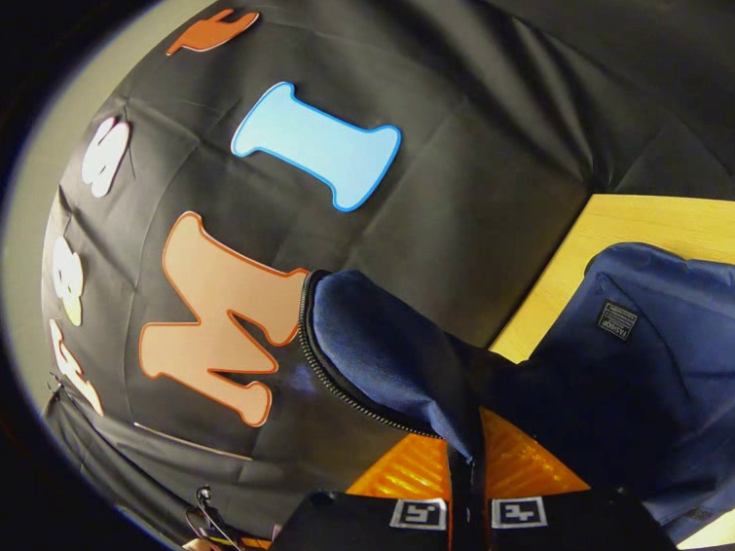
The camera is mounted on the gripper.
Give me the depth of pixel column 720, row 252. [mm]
about 159 millimeters
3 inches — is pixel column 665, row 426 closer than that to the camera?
no
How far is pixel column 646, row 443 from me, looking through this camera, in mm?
about 123 millimeters
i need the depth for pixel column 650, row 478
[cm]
about 10.0 centimeters
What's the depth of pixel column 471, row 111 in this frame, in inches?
about 16.3 inches
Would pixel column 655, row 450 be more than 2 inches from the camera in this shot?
yes
